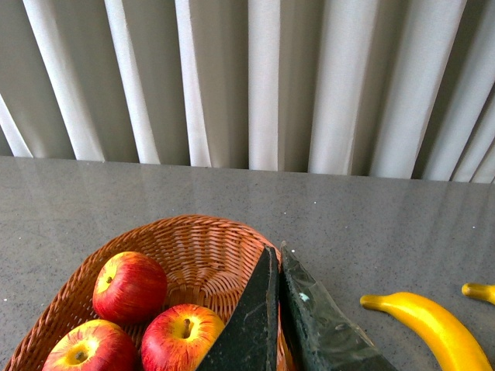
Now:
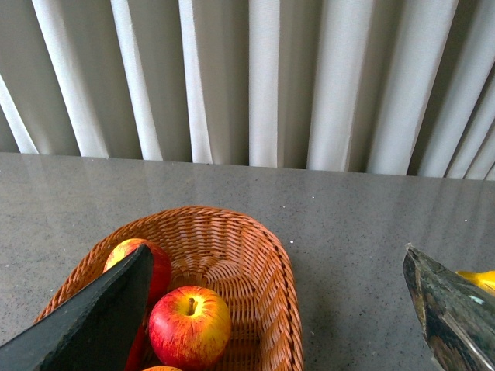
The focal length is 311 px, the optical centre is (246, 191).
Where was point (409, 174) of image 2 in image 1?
[414, 177]
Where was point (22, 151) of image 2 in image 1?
[15, 154]
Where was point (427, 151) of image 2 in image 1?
[432, 154]
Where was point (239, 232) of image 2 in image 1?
[238, 243]
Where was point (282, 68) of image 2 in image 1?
[282, 69]
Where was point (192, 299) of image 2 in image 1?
[187, 320]
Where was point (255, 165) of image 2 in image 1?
[255, 169]
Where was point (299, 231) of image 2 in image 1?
[300, 239]
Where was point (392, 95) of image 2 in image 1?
[397, 97]
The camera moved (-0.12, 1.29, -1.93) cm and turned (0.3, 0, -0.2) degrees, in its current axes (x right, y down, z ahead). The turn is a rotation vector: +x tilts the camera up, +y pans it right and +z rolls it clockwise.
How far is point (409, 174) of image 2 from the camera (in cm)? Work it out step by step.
Same point in image 1: (414, 177)
Lens distortion: small
Corrected for the turn = (414, 177) rotated by (-0.3, 0, 0.2) degrees = (414, 179)
Disparity in x = 414 - 409 = 5 px, too small to triangulate
Estimated depth ~ 68.3 cm
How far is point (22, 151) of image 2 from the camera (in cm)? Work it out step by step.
Same point in image 1: (15, 154)
Lens distortion: small
Corrected for the turn = (15, 154) rotated by (-0.3, 0, 0.2) degrees = (15, 155)
Disparity in x = 15 - 22 = -7 px, too small to triangulate
Estimated depth ~ 74.9 cm
